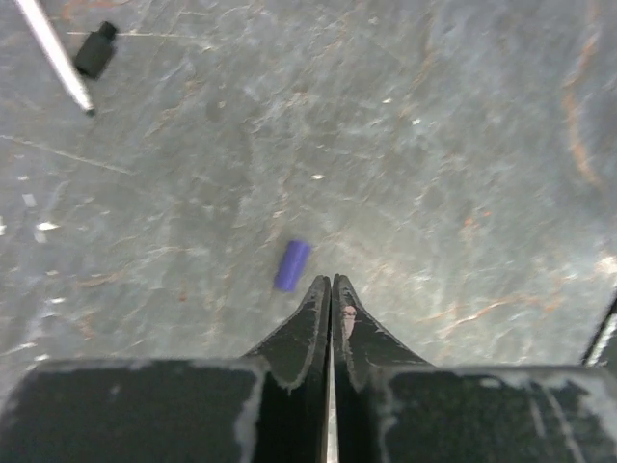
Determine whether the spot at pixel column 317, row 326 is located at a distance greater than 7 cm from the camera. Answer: Yes.
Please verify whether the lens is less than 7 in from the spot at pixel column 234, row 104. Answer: No.
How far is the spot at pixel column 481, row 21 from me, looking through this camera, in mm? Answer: I'd estimate 298 mm.
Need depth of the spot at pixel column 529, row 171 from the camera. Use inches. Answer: About 11.4 in.
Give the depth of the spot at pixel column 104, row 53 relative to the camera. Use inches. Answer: Roughly 9.9 in from the viewpoint.
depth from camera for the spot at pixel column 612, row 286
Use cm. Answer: It's about 28.8 cm away.
